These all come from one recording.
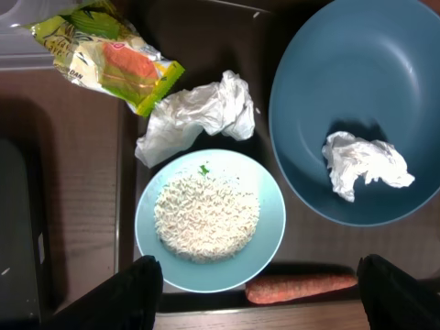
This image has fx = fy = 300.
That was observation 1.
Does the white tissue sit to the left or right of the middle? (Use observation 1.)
right
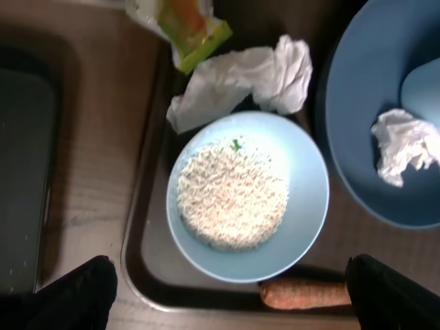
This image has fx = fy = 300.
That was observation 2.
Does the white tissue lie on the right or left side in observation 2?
right
